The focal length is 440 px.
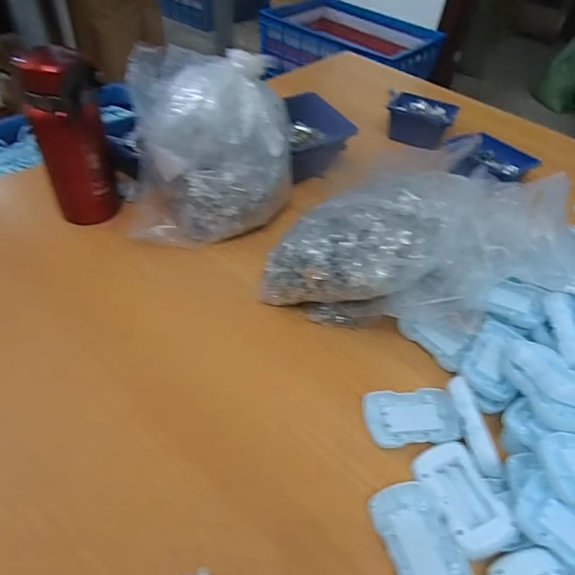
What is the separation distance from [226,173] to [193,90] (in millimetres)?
102

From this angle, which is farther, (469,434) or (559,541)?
(469,434)

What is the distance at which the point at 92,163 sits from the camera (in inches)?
21.85

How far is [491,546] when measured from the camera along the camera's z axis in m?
0.35

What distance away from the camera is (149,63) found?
0.59 metres

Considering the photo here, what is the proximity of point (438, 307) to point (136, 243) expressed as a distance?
14.41 inches

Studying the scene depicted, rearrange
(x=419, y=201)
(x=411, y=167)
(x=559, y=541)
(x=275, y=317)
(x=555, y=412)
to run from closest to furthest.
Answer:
(x=559, y=541) → (x=555, y=412) → (x=419, y=201) → (x=275, y=317) → (x=411, y=167)

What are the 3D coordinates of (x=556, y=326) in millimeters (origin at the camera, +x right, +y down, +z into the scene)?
(281, 41, 462)

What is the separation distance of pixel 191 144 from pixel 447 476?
17.87 inches

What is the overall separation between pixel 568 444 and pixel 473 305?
154mm

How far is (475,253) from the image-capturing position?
18.23 inches

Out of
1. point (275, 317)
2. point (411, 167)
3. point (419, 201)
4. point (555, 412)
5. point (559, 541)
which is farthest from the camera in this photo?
point (411, 167)

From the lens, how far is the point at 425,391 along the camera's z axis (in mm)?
447

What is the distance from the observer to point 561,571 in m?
0.33

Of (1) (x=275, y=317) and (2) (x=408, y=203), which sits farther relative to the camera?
(1) (x=275, y=317)

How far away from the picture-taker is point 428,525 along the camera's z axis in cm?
36.2

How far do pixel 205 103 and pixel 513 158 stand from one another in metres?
0.56

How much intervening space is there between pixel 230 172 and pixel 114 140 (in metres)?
0.21

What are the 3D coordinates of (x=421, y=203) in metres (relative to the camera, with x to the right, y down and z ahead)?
(0.147, -0.092, 0.487)

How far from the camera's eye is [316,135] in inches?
29.46

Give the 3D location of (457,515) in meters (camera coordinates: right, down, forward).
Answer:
(0.140, 0.188, 0.365)

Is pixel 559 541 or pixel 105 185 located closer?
pixel 559 541

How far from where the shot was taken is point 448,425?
16.71 inches
